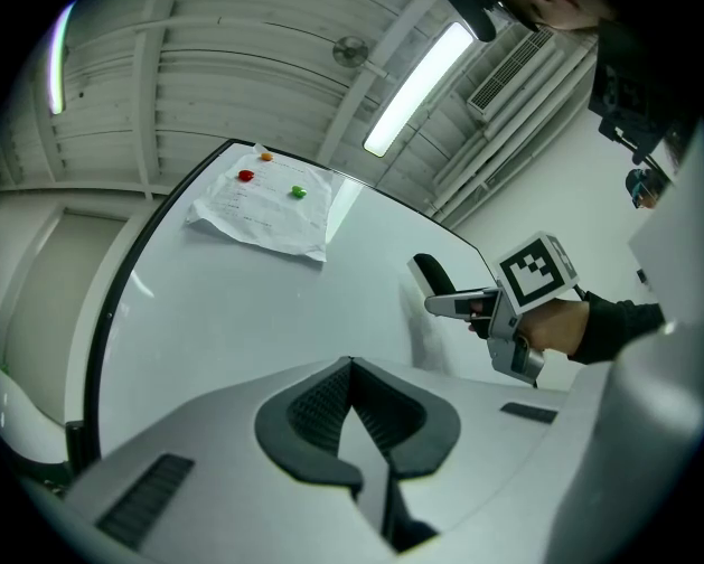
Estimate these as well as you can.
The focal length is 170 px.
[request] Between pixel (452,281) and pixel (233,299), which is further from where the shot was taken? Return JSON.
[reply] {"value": "pixel (452,281)"}
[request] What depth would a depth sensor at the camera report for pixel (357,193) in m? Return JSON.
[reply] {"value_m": 0.415}
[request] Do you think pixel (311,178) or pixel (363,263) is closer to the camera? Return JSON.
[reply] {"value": "pixel (363,263)"}
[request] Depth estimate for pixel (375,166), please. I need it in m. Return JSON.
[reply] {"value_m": 1.537}
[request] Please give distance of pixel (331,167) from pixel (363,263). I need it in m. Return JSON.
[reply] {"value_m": 1.667}
